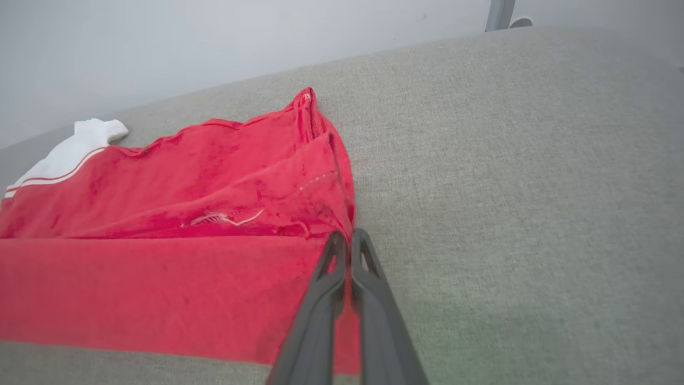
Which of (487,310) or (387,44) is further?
(387,44)

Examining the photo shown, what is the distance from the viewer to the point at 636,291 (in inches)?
5.70

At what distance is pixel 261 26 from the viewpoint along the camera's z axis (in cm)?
44.6

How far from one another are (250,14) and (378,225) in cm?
43.2

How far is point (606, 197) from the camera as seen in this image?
0.176 metres

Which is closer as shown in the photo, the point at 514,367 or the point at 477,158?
the point at 514,367

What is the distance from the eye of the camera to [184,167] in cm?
24.3

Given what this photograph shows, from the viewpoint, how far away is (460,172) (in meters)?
0.204

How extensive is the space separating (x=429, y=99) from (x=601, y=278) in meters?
0.187

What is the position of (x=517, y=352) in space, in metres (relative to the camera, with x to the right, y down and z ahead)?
(0.095, 0.087, 0.142)

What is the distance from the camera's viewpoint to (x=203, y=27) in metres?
0.443

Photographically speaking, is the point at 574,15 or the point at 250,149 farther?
the point at 574,15

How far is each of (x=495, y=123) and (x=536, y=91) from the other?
5.9cm

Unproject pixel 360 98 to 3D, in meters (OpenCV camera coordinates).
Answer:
(0.019, -0.096, 0.274)

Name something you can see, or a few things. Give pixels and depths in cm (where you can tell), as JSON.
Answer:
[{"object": "pale wall", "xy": [161, 48], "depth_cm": 47.0}, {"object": "garment", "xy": [161, 225]}]

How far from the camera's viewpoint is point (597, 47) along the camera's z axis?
10.39 inches

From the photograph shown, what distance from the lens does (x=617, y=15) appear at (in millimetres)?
453

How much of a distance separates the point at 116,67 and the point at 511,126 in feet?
2.163
